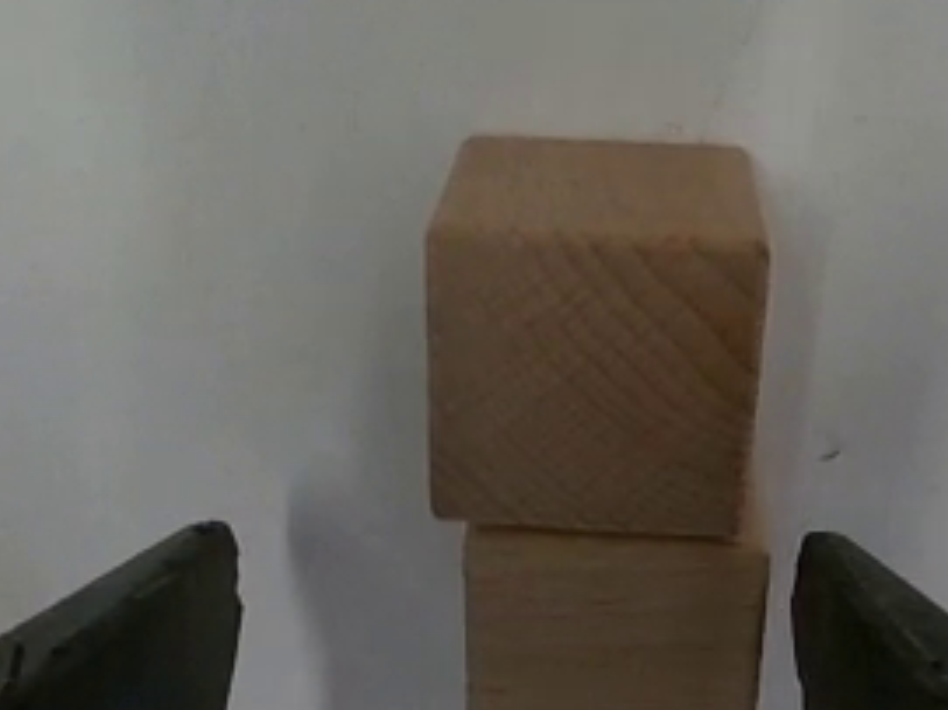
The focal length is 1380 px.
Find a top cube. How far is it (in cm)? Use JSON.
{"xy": [596, 271], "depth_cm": 11.9}
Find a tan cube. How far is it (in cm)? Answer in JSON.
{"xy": [613, 641], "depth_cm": 13.6}
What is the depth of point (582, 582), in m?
0.133
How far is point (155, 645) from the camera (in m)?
0.122
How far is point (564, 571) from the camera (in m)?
0.132
